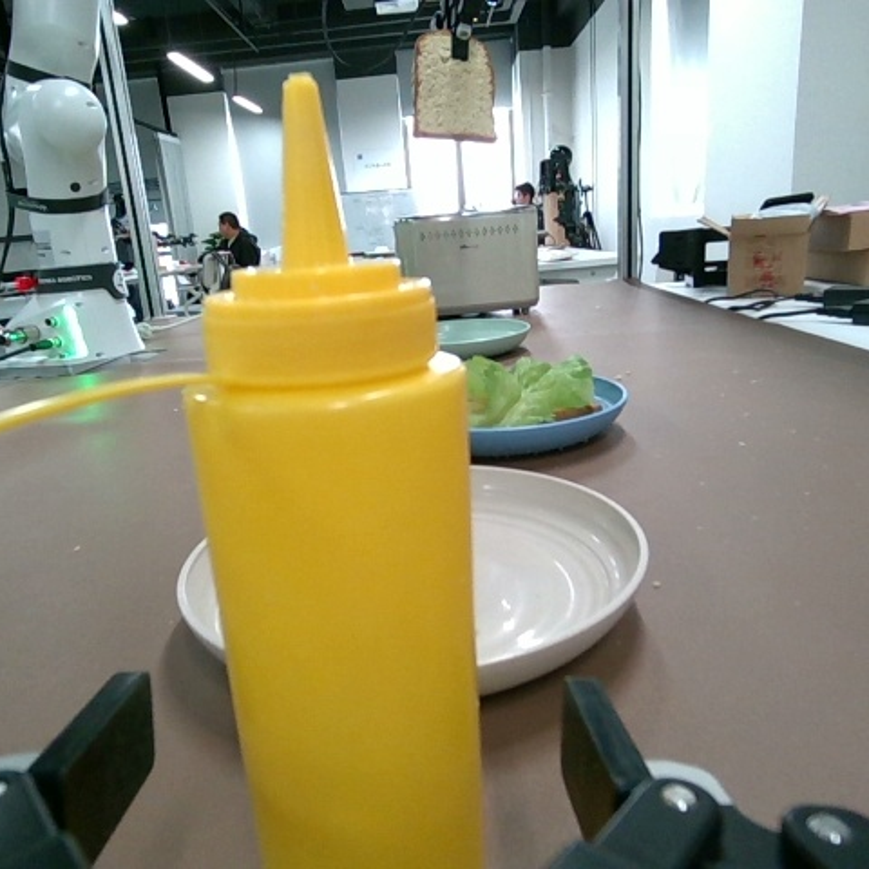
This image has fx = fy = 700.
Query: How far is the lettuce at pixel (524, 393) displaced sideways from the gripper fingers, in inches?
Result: Right by 3.9 inches
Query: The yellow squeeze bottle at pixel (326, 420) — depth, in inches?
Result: Around 3.8 inches
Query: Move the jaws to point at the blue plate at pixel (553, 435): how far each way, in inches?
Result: Right by 4.3 inches / up by 1.0 inches
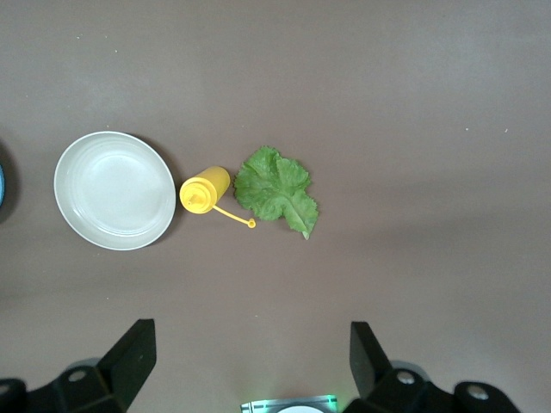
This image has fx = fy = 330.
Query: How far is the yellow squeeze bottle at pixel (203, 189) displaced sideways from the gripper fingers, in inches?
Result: Left by 3.1 inches
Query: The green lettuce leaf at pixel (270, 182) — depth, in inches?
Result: Around 21.5 inches
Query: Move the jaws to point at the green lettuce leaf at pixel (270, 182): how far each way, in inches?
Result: Right by 0.1 inches / up by 2.2 inches
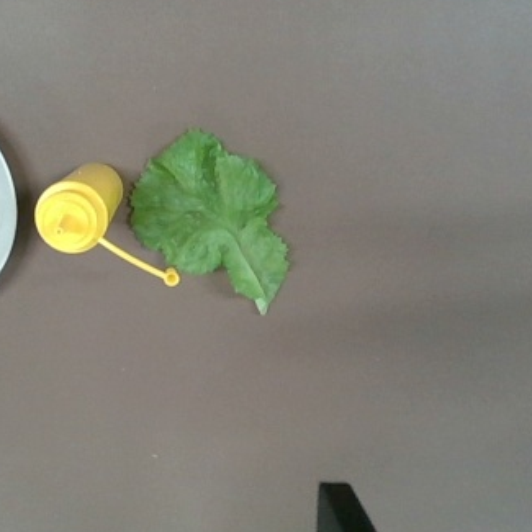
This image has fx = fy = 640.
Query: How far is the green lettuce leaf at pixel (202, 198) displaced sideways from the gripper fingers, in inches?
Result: Right by 1.3 inches
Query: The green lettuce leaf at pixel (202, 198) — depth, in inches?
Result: Around 21.1 inches
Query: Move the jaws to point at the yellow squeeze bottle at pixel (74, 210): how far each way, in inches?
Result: Left by 2.1 inches / up by 2.6 inches
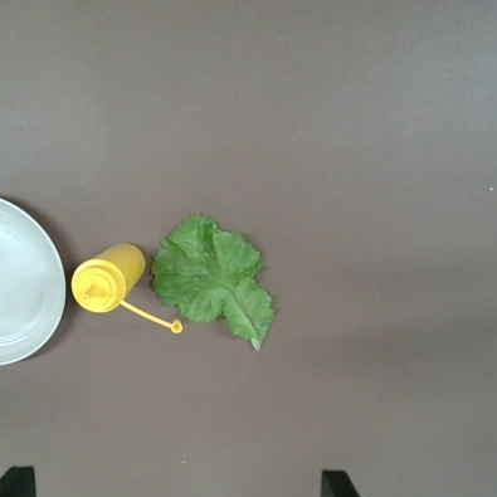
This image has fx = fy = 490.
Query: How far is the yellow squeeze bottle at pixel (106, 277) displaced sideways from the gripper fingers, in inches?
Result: Left by 3.1 inches
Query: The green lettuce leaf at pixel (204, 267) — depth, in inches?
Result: Around 21.5 inches
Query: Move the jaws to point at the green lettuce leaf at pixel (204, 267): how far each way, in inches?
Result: Right by 0.1 inches / up by 2.2 inches
